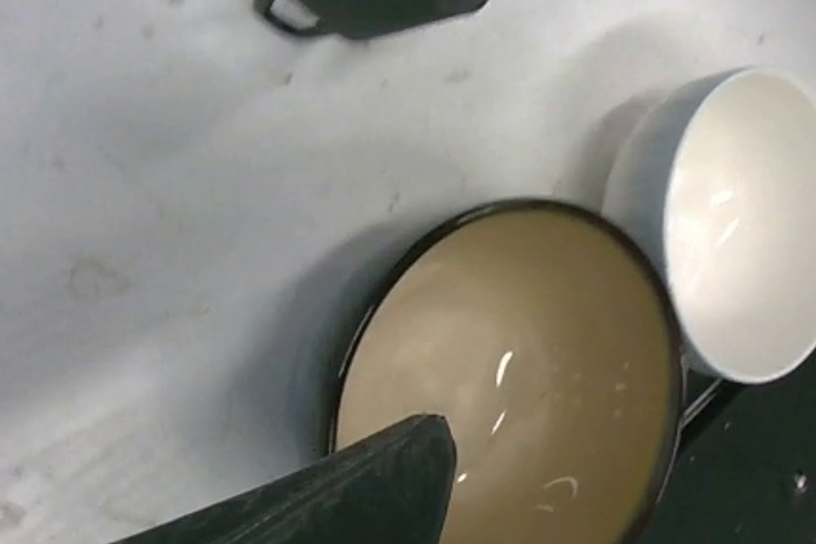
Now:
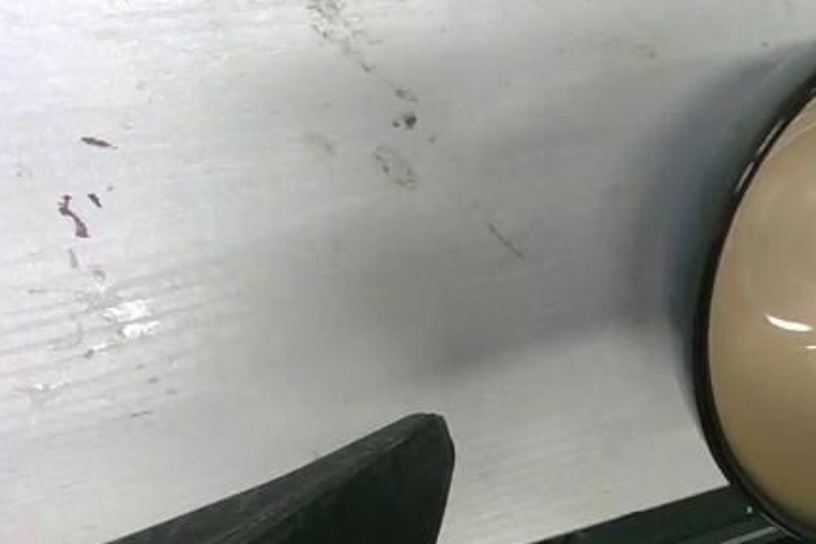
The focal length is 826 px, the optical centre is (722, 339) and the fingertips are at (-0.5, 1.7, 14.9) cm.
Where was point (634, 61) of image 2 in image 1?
[192, 321]
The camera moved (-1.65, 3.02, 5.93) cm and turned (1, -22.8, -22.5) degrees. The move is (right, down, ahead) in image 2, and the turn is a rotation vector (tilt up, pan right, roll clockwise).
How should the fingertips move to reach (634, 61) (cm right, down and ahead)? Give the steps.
Match in image 1: (192, 321)
Lens distortion: small
Corrected for the turn = (192, 321) rotated by (-1, 22.8, 22.5) degrees = (608, 223)
Shift in y = 223 - 61 = 162 px
Pixels from centre = 223 - 339 = -116 px
Depth = (focal length × move down - pixels from centre × move ahead) / shift = (826 × 3.02 - (-116) × 5.93) / 162 = (2494.52 - (-687.88)) / 162 = 3182.4 / 162 = 19.6 cm
Right of the camera = (x - centre x) × depth / focal length = (634 - 722) × 19.6 / 826 = -2.1 cm
Down from the camera = (y - centre y) × depth / focal length = (61 - 339) × 19.6 / 826 = -6.6 cm
From the fingertips = (right, down, depth) - fingertips = (-2.1, -6.6, 19.6) - (-0.5, 1.7, 14.9) = (-1.6, -8.3, 4.7) cm
If I closed now, would that point be between the fingertips? no
